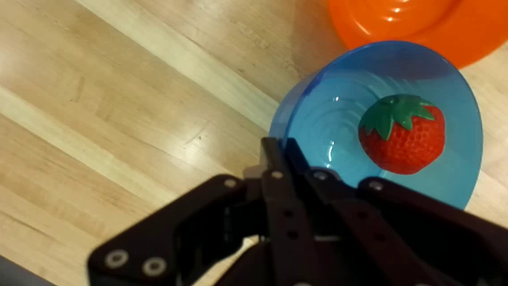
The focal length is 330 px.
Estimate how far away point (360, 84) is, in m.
0.20
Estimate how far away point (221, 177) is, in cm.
12.0
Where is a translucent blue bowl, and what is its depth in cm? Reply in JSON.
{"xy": [334, 98], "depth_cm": 20.4}
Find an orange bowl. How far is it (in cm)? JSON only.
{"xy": [400, 22], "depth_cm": 24.1}
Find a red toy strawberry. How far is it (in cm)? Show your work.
Pixel: (405, 138)
Edges: (401, 94), (401, 173)
Size in pixels = 173 − 94 = 79 px
Actual size ≈ 4.5 cm
Depth = focal length × actual size / size in pixels = 330 × 4.5 / 79 = 18.8 cm
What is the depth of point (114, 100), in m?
0.29
